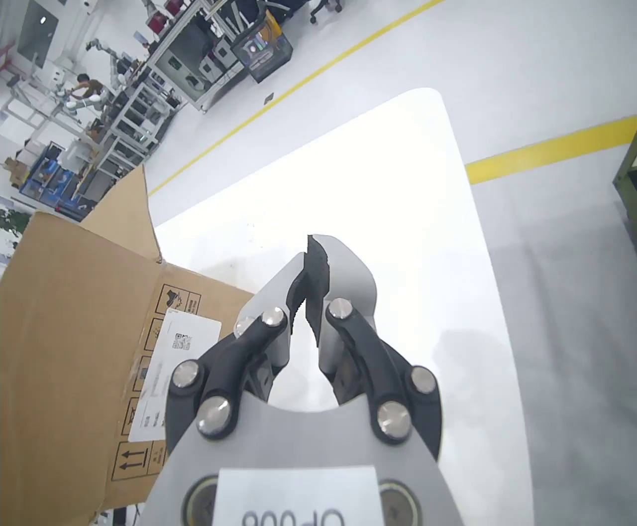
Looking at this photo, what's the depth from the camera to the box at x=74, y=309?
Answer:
198 mm.
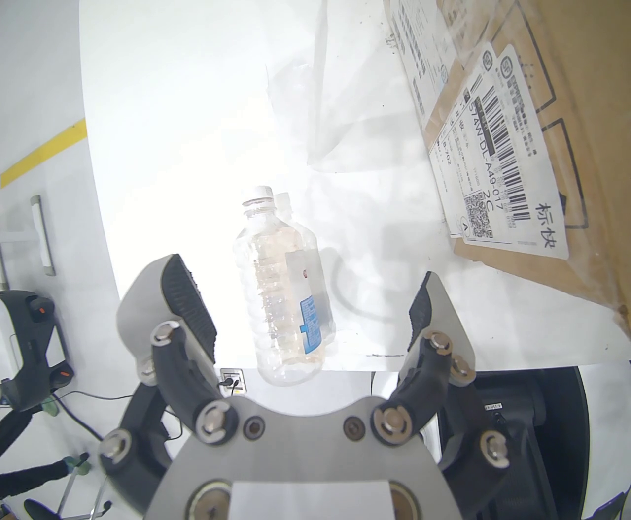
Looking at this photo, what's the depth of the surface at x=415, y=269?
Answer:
229 mm.
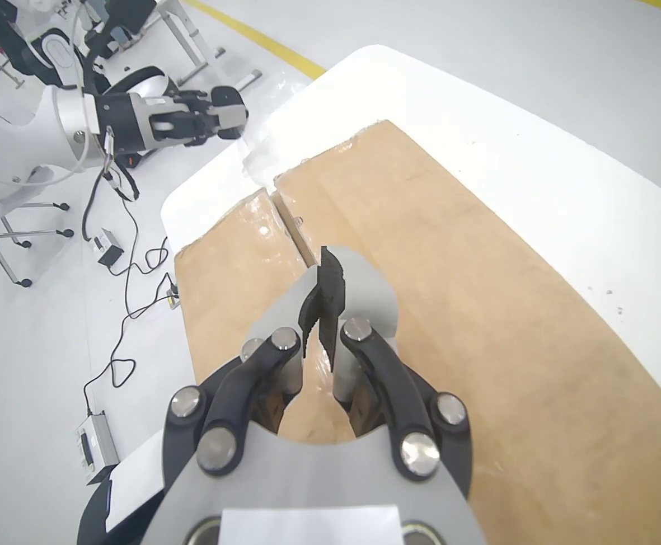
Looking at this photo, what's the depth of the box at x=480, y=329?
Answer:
148 mm.
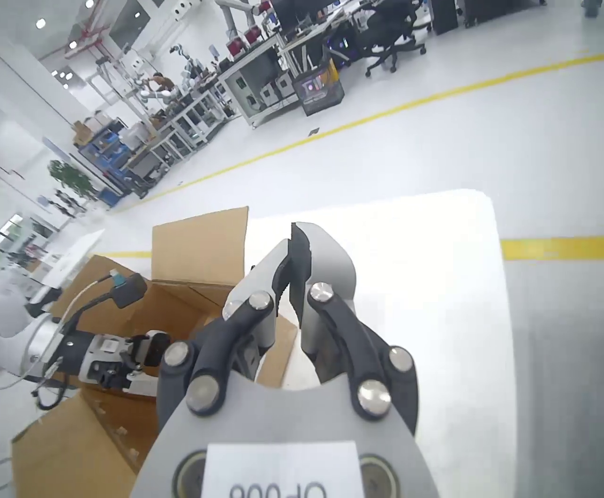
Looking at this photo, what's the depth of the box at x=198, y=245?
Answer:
395 mm.
